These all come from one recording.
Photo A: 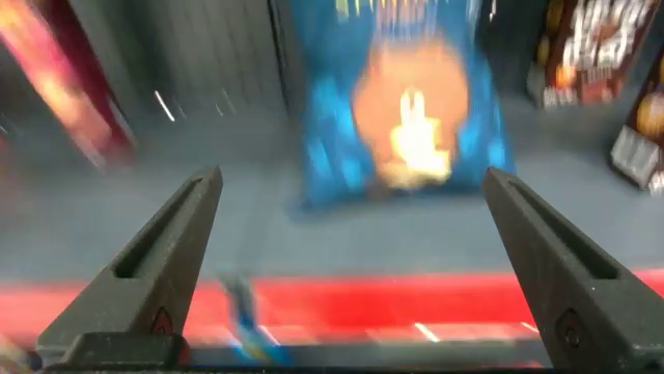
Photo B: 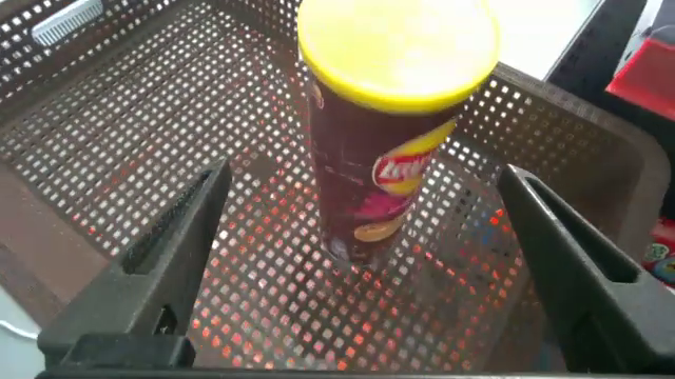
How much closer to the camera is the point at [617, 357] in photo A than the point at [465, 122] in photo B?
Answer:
26.6 centimeters
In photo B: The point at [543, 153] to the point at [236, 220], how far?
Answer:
27.7 centimeters
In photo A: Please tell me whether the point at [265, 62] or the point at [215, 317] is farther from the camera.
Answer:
the point at [265, 62]
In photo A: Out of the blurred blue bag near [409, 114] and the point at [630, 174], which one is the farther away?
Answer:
the point at [630, 174]
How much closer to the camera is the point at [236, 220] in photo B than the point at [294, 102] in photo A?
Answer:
15.8 centimeters
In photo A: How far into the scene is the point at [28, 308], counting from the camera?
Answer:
26.1 centimeters
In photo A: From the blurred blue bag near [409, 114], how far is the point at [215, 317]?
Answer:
20.8 centimeters
